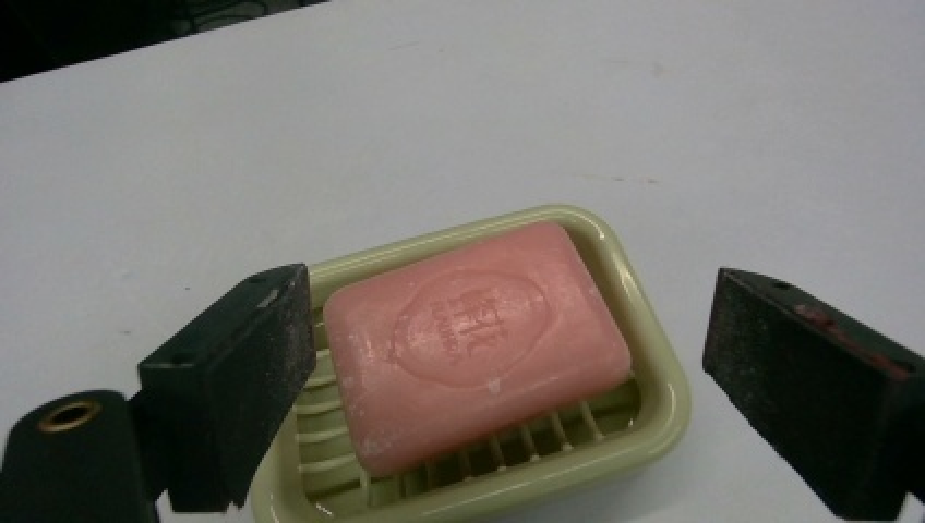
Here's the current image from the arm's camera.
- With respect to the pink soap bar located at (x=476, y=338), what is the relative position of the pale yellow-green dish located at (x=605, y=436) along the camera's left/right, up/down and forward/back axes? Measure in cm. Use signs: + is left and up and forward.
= (-3.6, -2.8, +0.4)
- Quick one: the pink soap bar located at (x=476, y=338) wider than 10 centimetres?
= no
